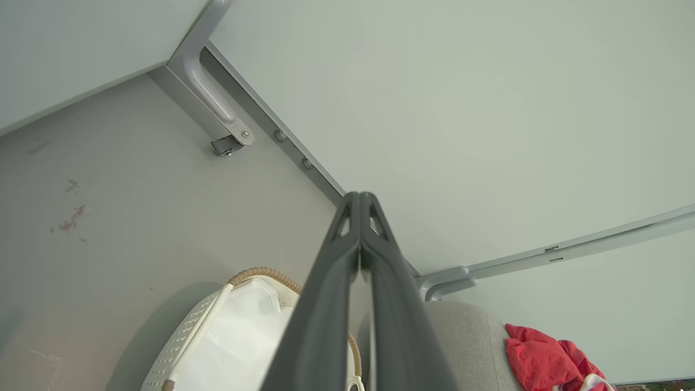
- What's the z-distance of the spot at pixel (446, 180) from the camera?
- It's about 0.694 metres away.
- Answer this for the image: the spot at pixel (333, 100) closer to the camera than the spot at pixel (89, 67)? Yes or no?
- No
- The spot at pixel (589, 295) nearer to the lens than the spot at pixel (195, 125)? Yes or no?
- No
- For my depth test, please say which of the spot at pixel (164, 382) and the spot at pixel (379, 165) is the farther object.
- The spot at pixel (379, 165), it's more distant.
- Kindly provide the distance between the spot at pixel (589, 295) and the spot at pixel (195, 125).
- Roughly 1.238 metres.
- What's the length of the vector from the spot at pixel (164, 382) to the spot at pixel (89, 67)?
- roughly 0.382 metres
